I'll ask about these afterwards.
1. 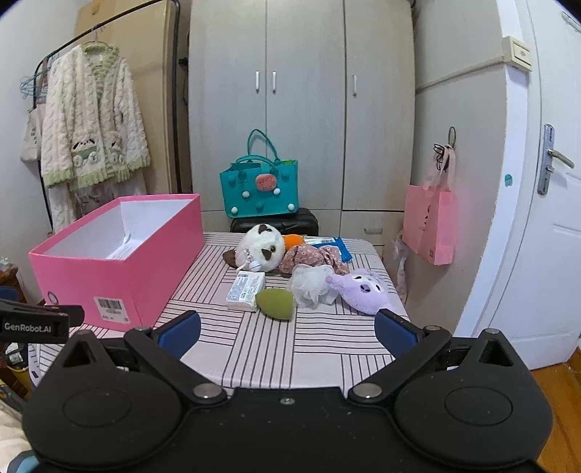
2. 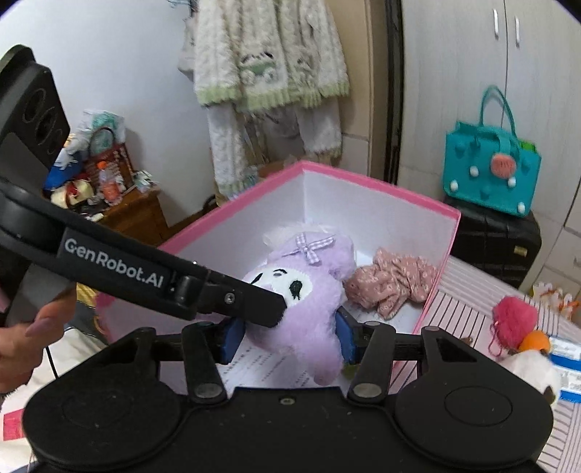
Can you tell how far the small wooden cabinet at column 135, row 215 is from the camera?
approx. 93 cm
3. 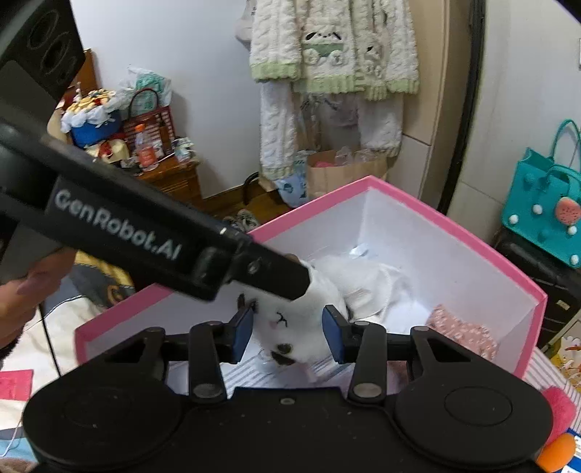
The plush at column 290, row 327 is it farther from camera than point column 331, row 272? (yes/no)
no
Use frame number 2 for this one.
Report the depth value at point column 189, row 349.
approx. 8 cm
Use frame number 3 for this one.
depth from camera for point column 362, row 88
approx. 71 cm
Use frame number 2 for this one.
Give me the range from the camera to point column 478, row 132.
approx. 60 cm
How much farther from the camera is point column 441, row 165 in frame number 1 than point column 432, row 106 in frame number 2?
14 cm
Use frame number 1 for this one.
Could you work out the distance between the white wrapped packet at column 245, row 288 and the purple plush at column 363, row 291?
approx. 16 cm
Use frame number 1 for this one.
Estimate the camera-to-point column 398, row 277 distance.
approx. 126 cm
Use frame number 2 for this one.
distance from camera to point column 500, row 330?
approx. 23 cm
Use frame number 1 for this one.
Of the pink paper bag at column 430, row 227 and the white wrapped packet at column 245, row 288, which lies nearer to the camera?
the white wrapped packet
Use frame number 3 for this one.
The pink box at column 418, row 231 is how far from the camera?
approx. 23 cm
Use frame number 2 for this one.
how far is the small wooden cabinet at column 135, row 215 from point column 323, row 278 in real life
approx. 100 cm
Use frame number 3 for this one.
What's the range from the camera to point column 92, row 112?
approx. 67 cm
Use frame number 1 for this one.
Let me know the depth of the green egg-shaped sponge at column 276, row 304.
approx. 34 cm
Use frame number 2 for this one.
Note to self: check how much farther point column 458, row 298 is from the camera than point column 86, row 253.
approx. 22 cm
